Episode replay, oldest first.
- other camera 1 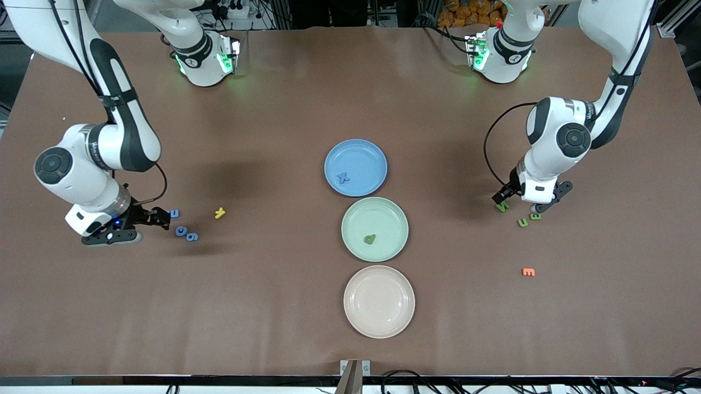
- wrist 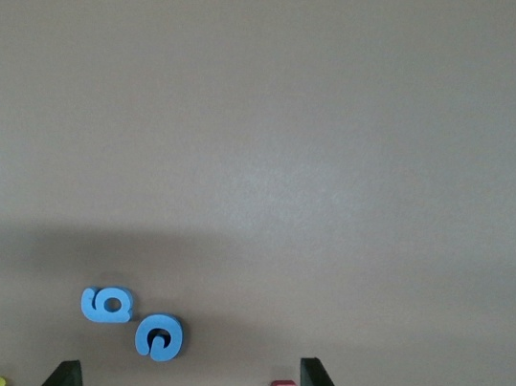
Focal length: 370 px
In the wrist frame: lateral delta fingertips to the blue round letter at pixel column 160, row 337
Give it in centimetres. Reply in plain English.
Around 2.6 centimeters to the left.
